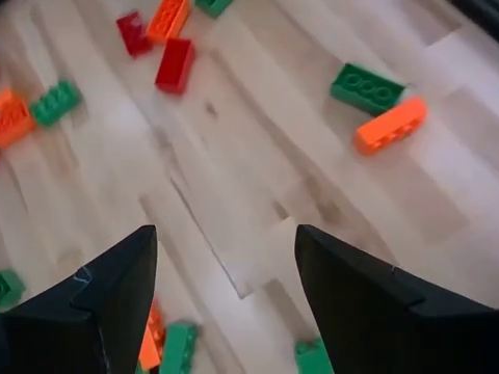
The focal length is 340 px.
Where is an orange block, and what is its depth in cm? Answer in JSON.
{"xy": [396, 124], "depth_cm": 31.4}
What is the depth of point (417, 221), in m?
0.317
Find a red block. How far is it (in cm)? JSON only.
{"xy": [179, 50], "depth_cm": 40.5}
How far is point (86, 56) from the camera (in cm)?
46.8
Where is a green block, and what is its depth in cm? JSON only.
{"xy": [360, 87], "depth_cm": 34.4}
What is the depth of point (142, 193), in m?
0.394
